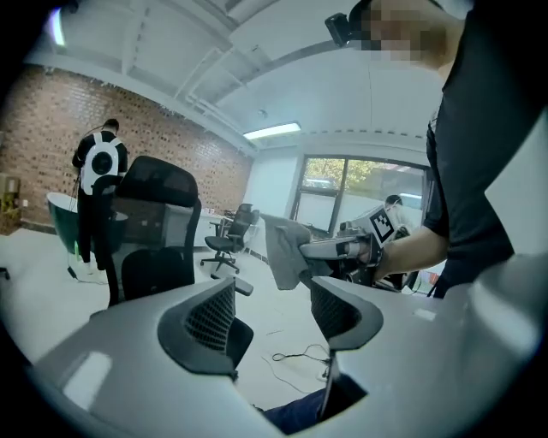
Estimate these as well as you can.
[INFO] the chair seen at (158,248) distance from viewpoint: 0.45 m.
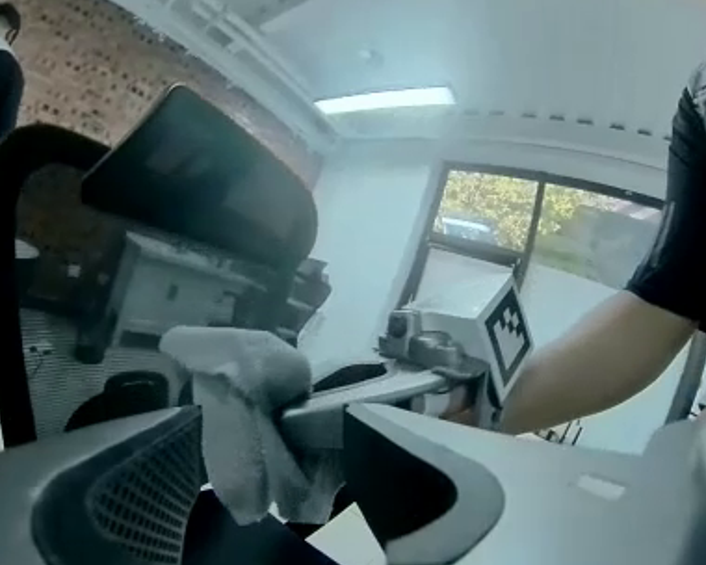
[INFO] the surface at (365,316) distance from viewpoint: 2.75 m.
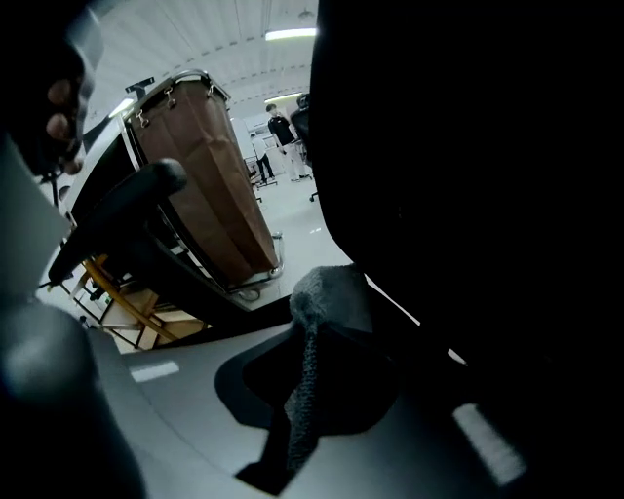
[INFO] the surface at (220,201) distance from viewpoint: 0.51 m.
